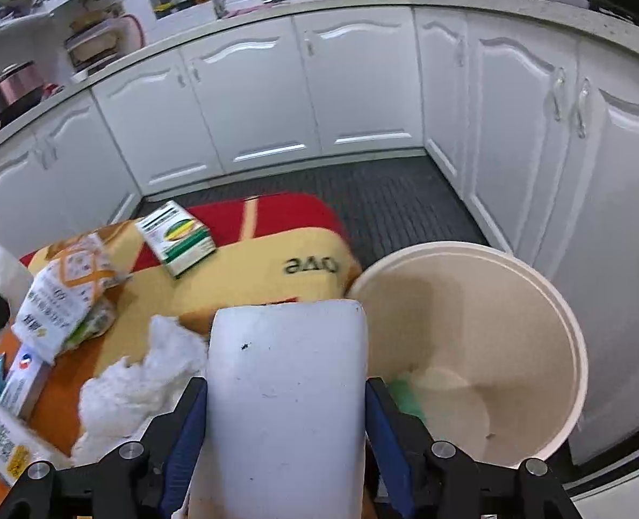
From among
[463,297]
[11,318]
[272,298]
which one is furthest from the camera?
[463,297]

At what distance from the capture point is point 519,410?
349 mm

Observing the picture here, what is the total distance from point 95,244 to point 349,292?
26.8 cm

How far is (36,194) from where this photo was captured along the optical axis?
786mm

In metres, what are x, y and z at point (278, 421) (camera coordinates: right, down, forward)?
(-0.011, 0.047, 0.088)

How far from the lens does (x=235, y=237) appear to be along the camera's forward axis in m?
0.320

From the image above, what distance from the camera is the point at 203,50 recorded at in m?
1.067

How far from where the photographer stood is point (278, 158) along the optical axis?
1440 mm

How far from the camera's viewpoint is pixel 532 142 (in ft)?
1.922

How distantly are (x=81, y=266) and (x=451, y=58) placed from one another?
1095mm

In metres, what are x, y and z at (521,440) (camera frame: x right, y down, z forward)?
(0.259, 0.208, 0.309)

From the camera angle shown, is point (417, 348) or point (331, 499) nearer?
point (331, 499)

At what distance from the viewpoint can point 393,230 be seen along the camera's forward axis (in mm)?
1095

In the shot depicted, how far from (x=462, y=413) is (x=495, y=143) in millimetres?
678

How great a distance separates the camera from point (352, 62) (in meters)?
1.153

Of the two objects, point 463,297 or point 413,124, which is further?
point 413,124

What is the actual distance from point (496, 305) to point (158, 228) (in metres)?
0.404

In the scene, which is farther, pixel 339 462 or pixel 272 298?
pixel 272 298

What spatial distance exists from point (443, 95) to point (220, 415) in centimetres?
123.4

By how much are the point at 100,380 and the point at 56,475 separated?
6.92 inches

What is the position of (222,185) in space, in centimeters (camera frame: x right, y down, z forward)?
(-45.1, -36.3, 151.2)

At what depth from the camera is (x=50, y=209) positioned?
85.3 cm

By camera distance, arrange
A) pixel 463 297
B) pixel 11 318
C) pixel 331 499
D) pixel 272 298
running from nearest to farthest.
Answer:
1. pixel 331 499
2. pixel 11 318
3. pixel 272 298
4. pixel 463 297
